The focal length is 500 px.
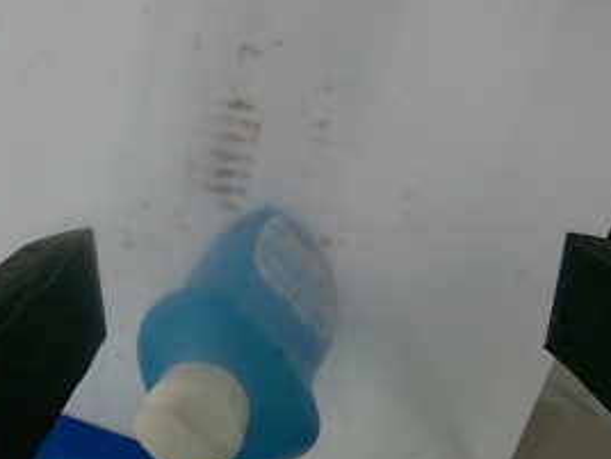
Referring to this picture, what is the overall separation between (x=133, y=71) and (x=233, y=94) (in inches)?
2.72

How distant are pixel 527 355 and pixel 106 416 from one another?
0.307 m

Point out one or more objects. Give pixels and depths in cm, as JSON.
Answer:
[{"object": "bottle", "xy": [247, 336], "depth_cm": 17.2}, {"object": "white cap", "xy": [190, 428], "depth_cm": 14.3}]

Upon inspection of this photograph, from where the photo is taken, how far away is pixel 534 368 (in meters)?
0.332

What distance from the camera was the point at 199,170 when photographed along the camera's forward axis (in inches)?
12.77

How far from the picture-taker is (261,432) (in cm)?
17.0

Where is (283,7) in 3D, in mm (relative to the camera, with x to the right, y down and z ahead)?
(-13, -135, 297)

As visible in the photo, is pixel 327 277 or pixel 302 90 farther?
pixel 327 277

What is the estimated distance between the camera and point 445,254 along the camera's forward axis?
32.1 centimetres

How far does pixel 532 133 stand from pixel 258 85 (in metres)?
0.167

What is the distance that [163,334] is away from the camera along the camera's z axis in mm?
171

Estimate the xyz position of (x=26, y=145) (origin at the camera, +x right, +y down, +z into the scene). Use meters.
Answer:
(-0.196, -0.059, 0.333)

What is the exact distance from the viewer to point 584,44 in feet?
0.938

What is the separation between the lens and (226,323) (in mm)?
170

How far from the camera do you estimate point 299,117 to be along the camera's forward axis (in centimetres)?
31.0

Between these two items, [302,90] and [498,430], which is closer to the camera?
[302,90]

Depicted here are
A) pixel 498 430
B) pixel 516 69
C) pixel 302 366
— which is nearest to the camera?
pixel 302 366

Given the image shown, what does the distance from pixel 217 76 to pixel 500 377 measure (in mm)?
269
